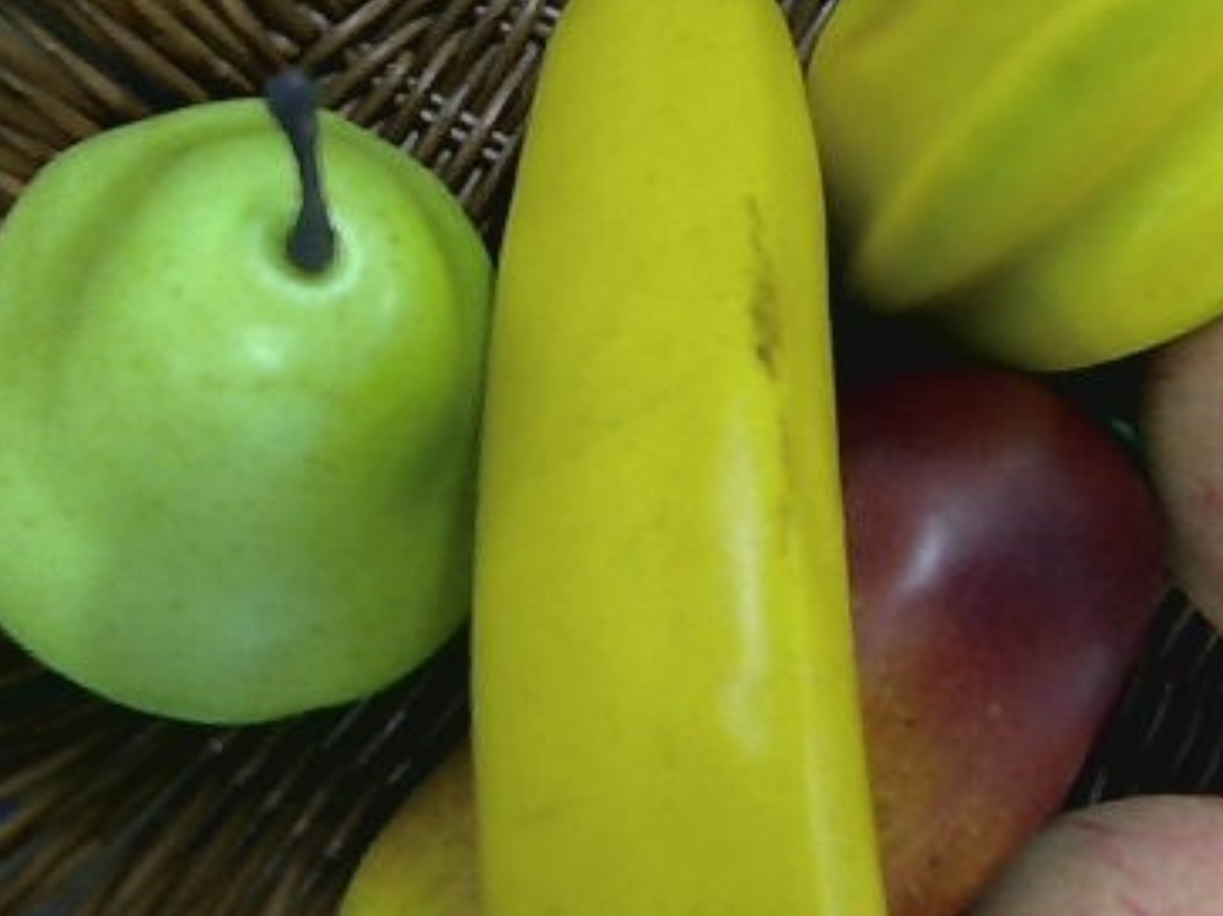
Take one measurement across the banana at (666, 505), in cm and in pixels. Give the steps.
Actual size ≈ 3.7 cm
Opposite edges: (478, 523), (837, 489)
Size in pixels = √((837 − 478)² + (523 − 489)²) = 361 px
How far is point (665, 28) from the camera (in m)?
0.182
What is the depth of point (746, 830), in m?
0.142
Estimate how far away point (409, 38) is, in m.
0.232
